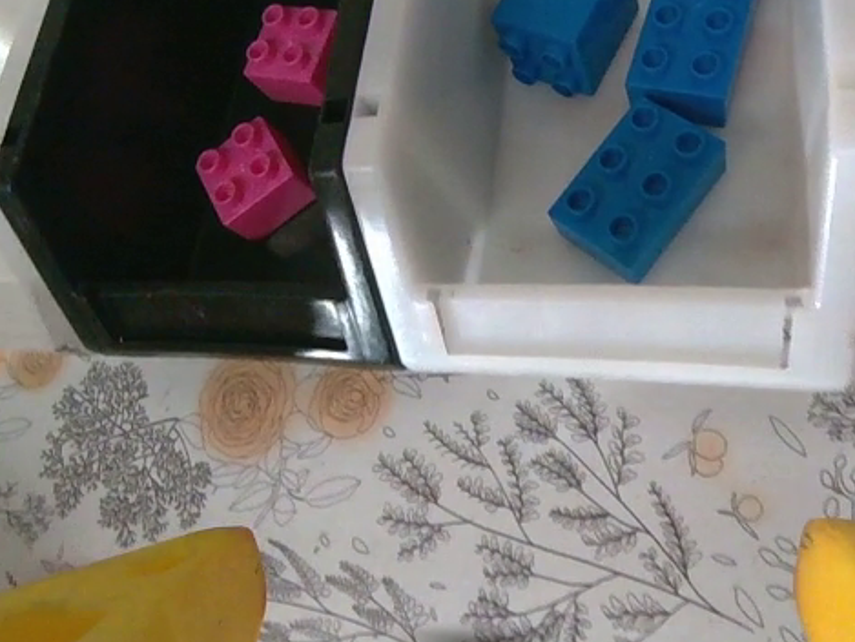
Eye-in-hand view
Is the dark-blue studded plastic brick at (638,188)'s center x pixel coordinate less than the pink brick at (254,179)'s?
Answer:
no
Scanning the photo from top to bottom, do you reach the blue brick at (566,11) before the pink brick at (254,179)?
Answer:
yes
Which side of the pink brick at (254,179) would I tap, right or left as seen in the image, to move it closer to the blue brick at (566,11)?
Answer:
left
